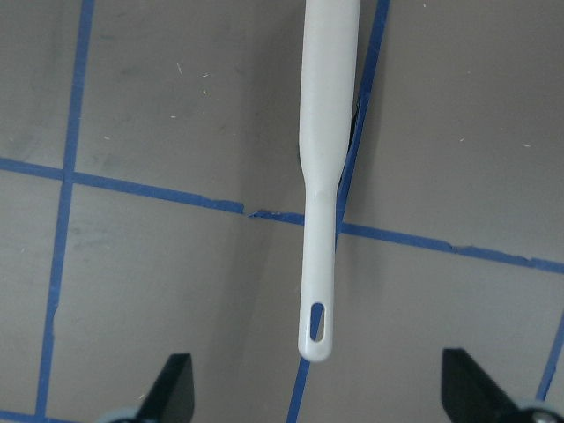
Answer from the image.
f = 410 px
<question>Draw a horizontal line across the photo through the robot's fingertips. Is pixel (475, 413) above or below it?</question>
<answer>below</answer>
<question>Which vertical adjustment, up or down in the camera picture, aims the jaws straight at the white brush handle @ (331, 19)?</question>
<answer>up</answer>
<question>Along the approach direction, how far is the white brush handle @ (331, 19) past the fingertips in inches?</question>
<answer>5.9 in</answer>
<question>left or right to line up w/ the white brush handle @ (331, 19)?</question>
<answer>right</answer>
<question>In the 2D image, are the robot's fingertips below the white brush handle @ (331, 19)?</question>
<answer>yes</answer>
